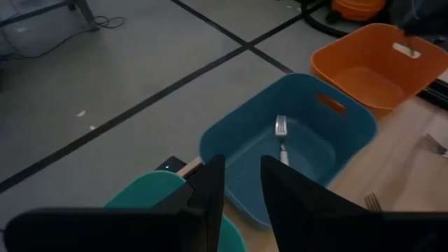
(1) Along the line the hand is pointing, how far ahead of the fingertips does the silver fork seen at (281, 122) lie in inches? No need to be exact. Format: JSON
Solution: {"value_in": 15}
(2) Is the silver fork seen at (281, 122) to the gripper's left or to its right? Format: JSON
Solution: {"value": "right"}
